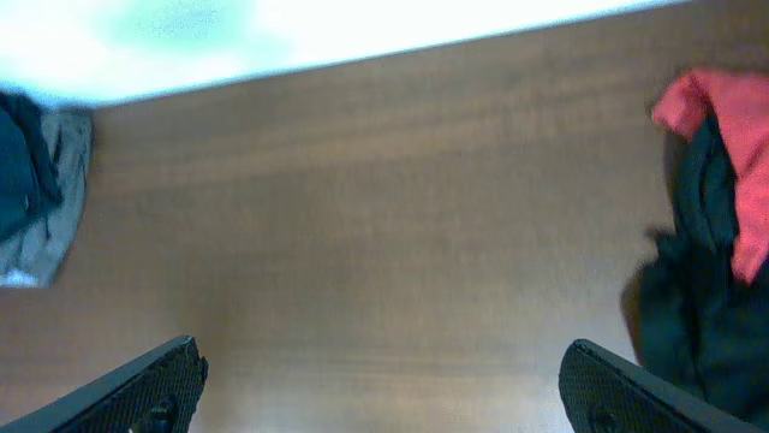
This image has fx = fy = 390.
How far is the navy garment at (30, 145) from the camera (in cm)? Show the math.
Real size ≈ 18.0 cm
Edges: (30, 101), (30, 223)
Size in the image = 223 − 101 = 122 px
Depth = focal length × real size ÷ size in the image = 390 × 18.0 ÷ 122 = 57.5 cm
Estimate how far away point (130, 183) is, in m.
0.582
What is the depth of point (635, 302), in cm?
41.2
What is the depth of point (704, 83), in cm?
41.2
